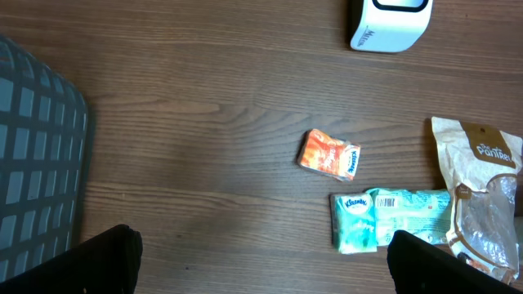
<question>Hit the teal packet at (351, 207) sideways toward the farthest side edge of the frame. Which way is that, left or right?</question>
<answer>left</answer>
<question>For someone facing the lens head-on, which arm, left or right, would have to reach across their body to touch the teal packet at (351, 207)?</question>
<answer>right</answer>
